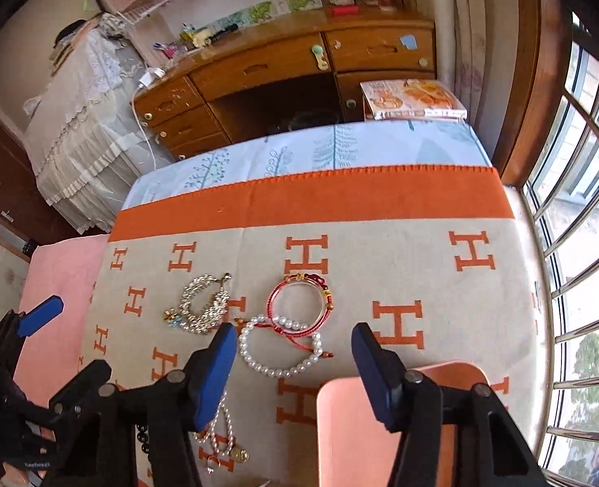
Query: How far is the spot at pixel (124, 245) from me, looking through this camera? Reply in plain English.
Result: The range from the camera to the spot at pixel (124, 245) is 371 mm.
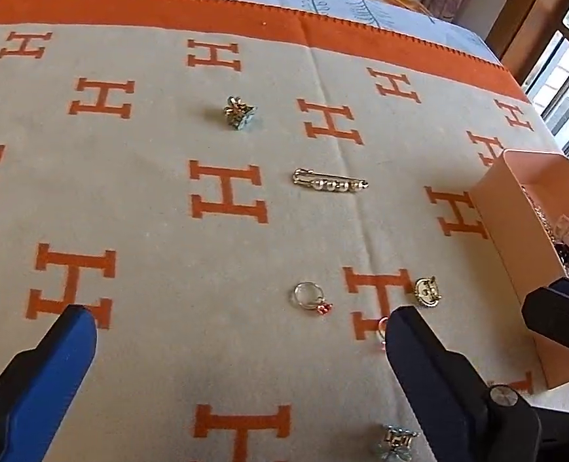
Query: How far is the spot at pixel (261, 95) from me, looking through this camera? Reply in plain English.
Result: The range from the camera to the spot at pixel (261, 95) is 303 mm.
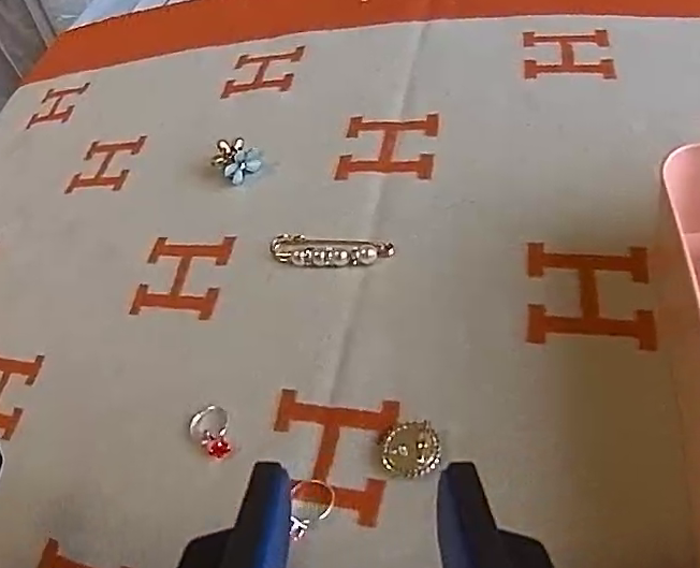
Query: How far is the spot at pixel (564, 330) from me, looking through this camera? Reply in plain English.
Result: The range from the camera to the spot at pixel (564, 330) is 220 mm.
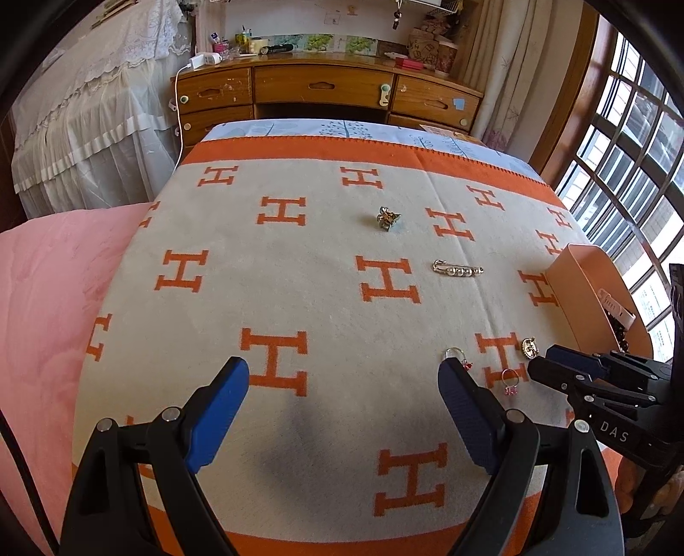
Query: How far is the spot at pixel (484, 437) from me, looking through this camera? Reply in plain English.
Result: The range from the camera to the spot at pixel (484, 437) is 66 mm.
